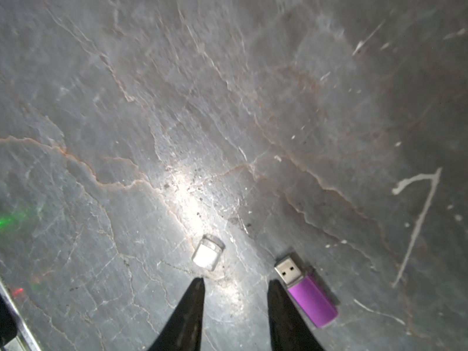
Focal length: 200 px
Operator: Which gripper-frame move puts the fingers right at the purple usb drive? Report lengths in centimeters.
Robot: Right 4.4 centimeters, down 2.9 centimeters, forward 1.6 centimeters.
